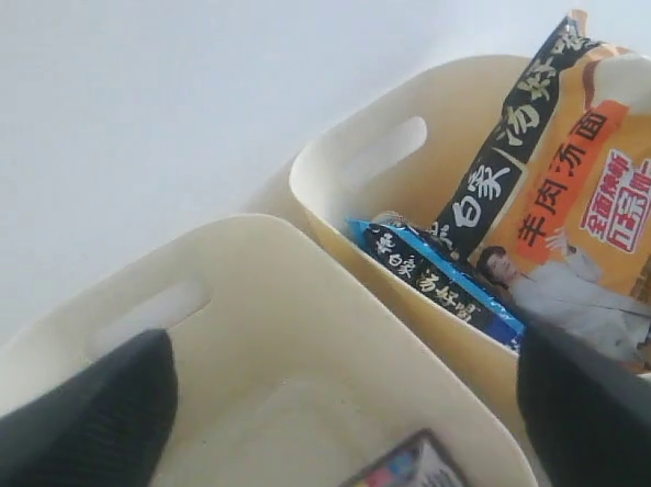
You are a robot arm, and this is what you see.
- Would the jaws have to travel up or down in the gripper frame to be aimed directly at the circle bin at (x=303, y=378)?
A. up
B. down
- B. down
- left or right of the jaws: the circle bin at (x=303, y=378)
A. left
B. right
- A. left
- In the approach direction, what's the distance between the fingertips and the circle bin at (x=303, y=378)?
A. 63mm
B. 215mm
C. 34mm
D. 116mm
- B. 215mm
